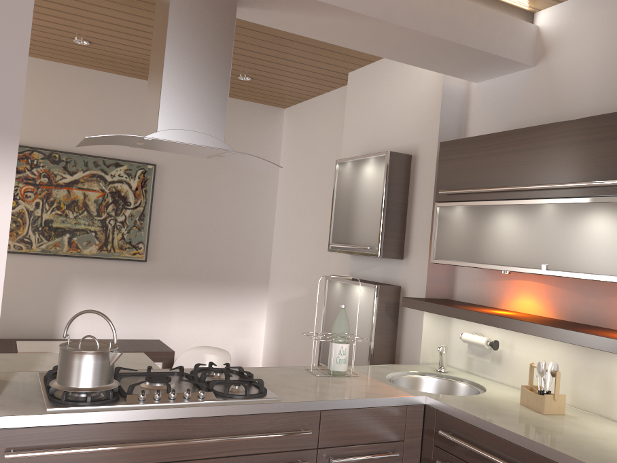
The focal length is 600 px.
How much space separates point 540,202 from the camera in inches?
92.7

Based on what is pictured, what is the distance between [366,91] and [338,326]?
6.00 feet

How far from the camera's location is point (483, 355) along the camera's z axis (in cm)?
293

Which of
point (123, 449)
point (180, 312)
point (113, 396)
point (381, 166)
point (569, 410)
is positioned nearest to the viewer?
point (123, 449)

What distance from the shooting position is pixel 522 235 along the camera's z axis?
7.97 ft

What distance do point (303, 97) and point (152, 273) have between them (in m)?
1.91

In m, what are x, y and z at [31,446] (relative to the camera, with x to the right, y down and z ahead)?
(-0.83, 0.64, 1.83)

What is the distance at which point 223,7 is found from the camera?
87.8 inches

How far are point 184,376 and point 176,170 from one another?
2887 millimetres

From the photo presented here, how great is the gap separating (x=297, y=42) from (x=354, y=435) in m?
2.34

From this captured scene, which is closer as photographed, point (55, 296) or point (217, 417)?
point (217, 417)

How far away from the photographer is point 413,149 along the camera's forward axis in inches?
135

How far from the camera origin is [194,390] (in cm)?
224

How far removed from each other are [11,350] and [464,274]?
3015 millimetres

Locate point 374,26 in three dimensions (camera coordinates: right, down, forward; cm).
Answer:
(28, -87, 254)

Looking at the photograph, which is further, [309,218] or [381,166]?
[309,218]

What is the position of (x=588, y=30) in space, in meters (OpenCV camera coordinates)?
(1.23, -0.88, 2.59)

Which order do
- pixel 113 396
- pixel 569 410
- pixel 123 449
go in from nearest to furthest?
pixel 123 449 → pixel 113 396 → pixel 569 410

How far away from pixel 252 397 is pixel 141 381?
0.40m

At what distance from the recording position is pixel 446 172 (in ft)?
9.46

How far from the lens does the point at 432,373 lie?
3.00 meters

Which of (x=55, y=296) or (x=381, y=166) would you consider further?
(x=55, y=296)

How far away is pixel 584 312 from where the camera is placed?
8.19ft
